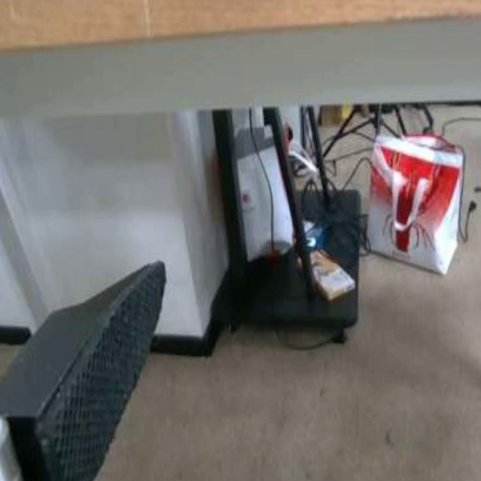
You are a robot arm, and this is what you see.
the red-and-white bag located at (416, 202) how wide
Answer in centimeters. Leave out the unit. 29.7
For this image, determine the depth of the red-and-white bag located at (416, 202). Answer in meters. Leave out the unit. 1.260
